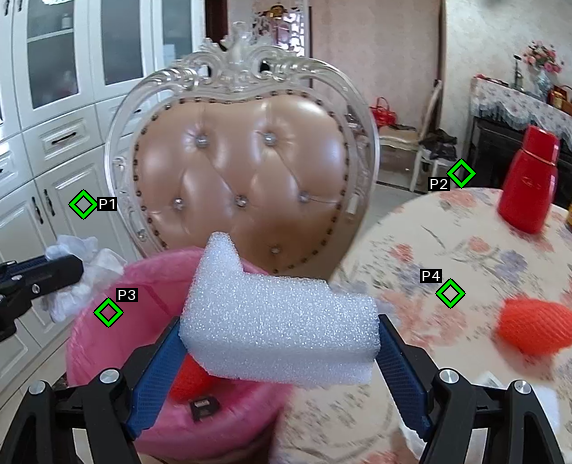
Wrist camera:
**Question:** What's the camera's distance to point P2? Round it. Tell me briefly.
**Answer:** Estimated at 210 centimetres.

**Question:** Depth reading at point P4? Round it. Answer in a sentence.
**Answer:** The depth is 32 centimetres.

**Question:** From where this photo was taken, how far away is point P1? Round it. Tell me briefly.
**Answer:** Approximately 103 centimetres.

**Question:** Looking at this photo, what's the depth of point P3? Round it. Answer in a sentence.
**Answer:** It's roughly 28 centimetres from the lens.

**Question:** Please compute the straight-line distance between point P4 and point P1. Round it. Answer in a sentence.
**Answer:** The distance is about 138 centimetres.

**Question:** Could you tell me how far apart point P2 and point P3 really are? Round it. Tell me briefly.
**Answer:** About 263 centimetres apart.

